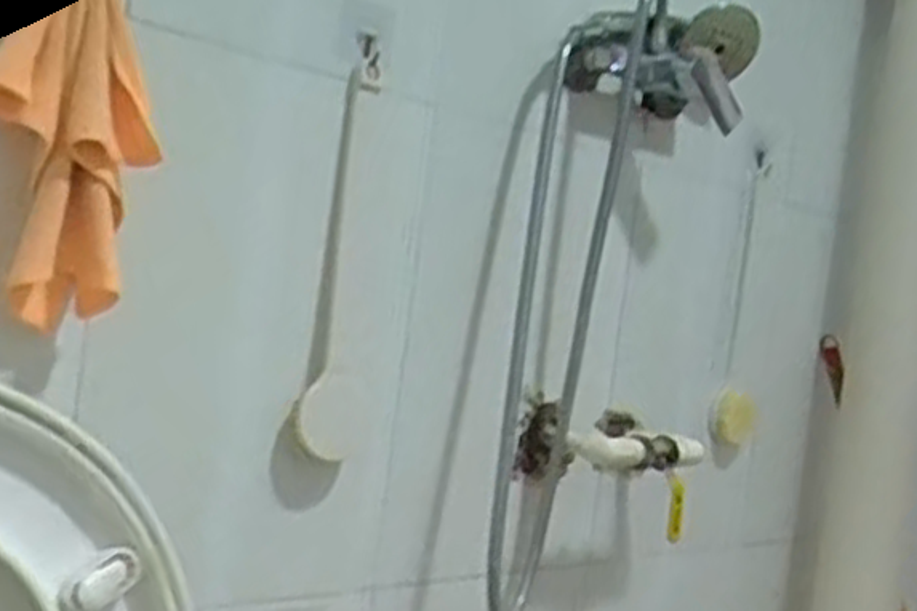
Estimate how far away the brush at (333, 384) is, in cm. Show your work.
Edge pixels: (353, 71), (330, 463)
Real span parallel to the image plane ≈ 33.5 cm
Apparent span = √((353 − 330)² + (463 − 71)²) = 393 px
Focal length ≈ 1150 px
Depth = focal length × real span / apparent span = 1150 × 33.5 / 393 = 98.0 cm
